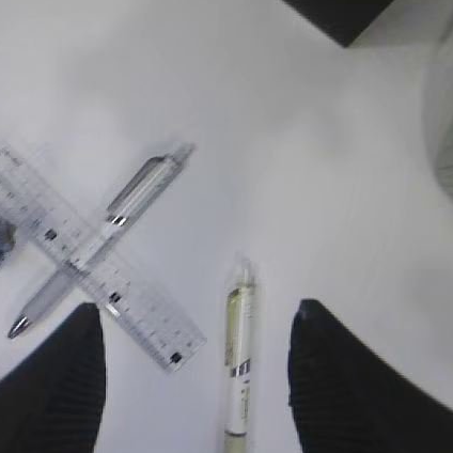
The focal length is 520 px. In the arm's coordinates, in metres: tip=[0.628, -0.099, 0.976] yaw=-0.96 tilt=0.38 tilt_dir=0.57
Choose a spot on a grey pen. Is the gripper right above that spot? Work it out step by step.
Grey pen: at (159, 170)
Going straight down, the gripper lands at: (183, 234)
Error right in the picture ≈ -0.014 m
Error up in the picture ≈ 0.037 m
Picture right, in the arm's axes = (cos(yaw), sin(yaw)) = (cos(-0.96), sin(-0.96)) = (0.574, -0.819)
Picture up, in the arm's axes = (-sin(yaw), cos(yaw)) = (0.819, 0.574)
Move = error right × picture right + error up × picture up = -0.014 × (0.574, -0.819) + 0.037 × (0.819, 0.574) = (0.022, 0.033) m
New position = tip + move = (0.628, -0.099) + (0.022, 0.033) = (0.650, -0.066) m
Distance to move = √(0.022² + 0.033²) = 0.040 m
Lined up (within 0.02 m)? 0.040 ≥ 0.02, so no
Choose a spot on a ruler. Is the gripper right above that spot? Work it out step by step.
Ruler: at (2, 175)
Going straight down, the gripper lands at: (183, 234)
Error right in the picture ≈ -0.103 m
Error up in the picture ≈ 0.034 m
Picture right, in the arm's axes = (cos(yaw), sin(yaw)) = (cos(-0.96), sin(-0.96)) = (0.574, -0.819)
Picture up, in the arm's axes = (-sin(yaw), cos(yaw)) = (0.819, 0.574)
Move = error right × picture right + error up × picture up = -0.103 × (0.574, -0.819) + 0.034 × (0.819, 0.574) = (-0.031, 0.104) m
New position = tip + move = (0.628, -0.099) + (-0.031, 0.104) = (0.597, 0.005) m
Distance to move = √((-0.031)² + 0.104²) = 0.109 m
Lined up (within 0.02 m)? 0.109 ≥ 0.02, so no
